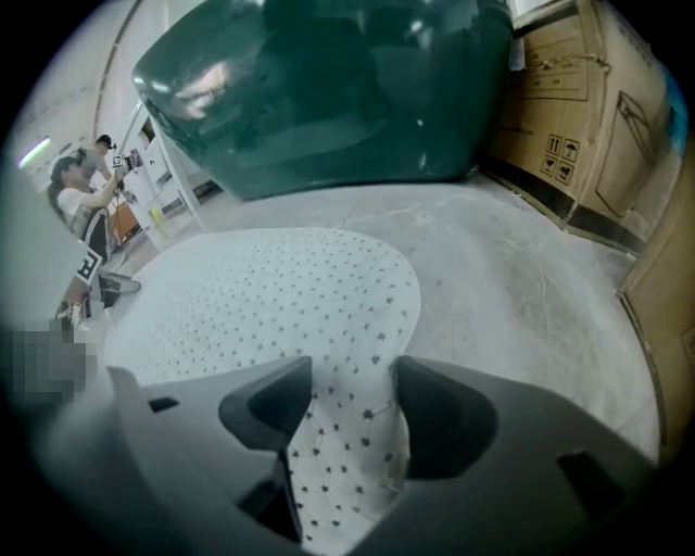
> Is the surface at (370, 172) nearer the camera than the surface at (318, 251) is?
no
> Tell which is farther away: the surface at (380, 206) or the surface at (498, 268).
surface at (380, 206)
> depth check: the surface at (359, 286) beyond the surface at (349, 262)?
no
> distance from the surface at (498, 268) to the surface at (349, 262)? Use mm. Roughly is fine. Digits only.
175
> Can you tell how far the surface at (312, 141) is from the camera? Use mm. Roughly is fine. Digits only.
291
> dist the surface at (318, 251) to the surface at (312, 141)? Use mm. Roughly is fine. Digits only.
279
